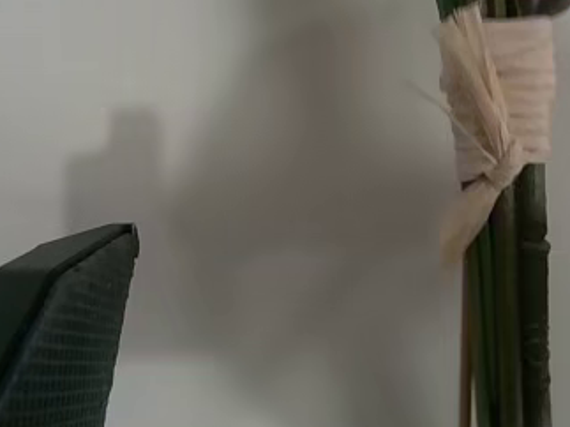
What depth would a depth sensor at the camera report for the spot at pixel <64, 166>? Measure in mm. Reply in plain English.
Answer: The distance between the lens and the spot at pixel <64, 166> is 121 millimeters.
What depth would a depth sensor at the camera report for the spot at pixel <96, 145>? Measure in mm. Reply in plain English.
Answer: The distance between the lens and the spot at pixel <96, 145> is 121 millimeters.
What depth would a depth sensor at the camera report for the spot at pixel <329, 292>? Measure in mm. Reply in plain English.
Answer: The distance between the lens and the spot at pixel <329, 292> is 117 millimeters.
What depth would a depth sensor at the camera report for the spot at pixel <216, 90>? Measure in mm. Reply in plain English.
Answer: The distance between the lens and the spot at pixel <216, 90> is 119 millimeters.
